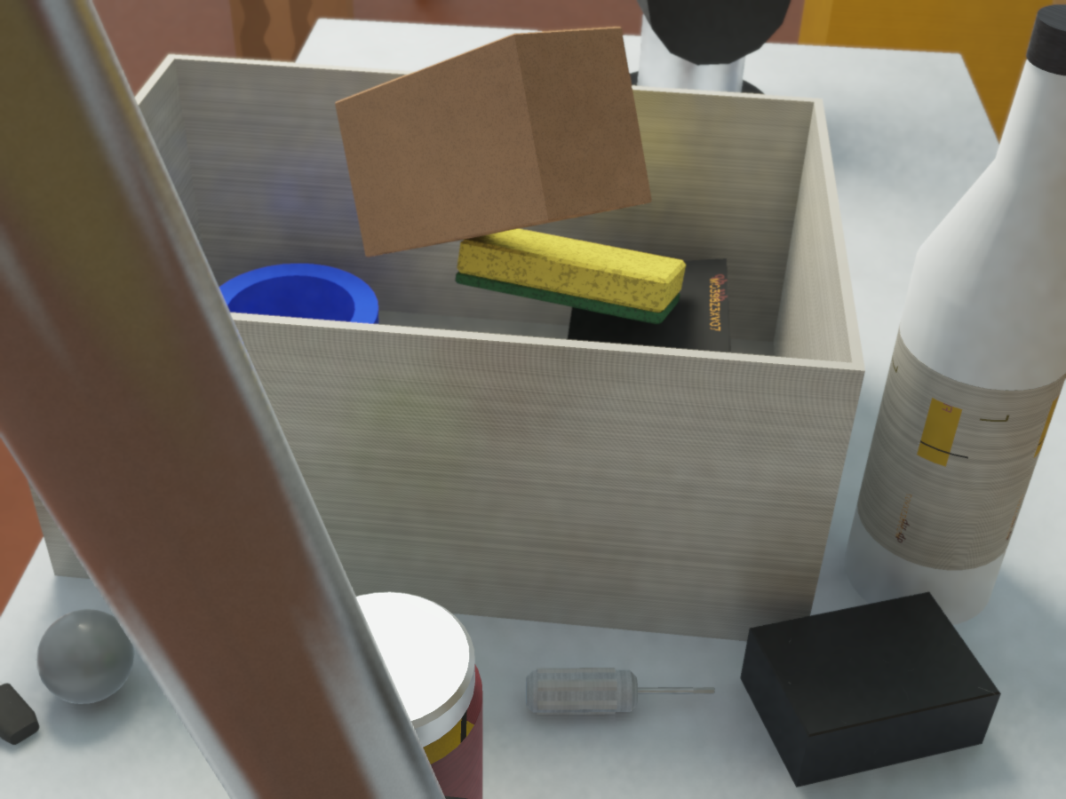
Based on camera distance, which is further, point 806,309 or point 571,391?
point 806,309

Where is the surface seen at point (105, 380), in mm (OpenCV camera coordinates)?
(-72, -3, 221)

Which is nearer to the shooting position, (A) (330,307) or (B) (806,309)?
(B) (806,309)

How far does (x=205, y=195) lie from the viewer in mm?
825

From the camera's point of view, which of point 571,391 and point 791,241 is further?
point 791,241

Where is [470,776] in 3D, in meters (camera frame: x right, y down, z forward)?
(-0.022, 0.134, 0.469)

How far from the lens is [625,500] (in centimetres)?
60.3

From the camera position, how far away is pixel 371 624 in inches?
18.28

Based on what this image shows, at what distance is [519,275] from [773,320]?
212mm

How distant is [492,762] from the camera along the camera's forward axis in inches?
23.29

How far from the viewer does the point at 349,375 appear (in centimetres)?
57.5

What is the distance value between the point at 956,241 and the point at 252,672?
39.1 centimetres

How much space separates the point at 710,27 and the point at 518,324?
27.7cm

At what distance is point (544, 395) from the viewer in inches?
22.45

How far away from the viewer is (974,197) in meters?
0.554

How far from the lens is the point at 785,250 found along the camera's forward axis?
0.806 meters

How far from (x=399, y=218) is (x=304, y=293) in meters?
0.164
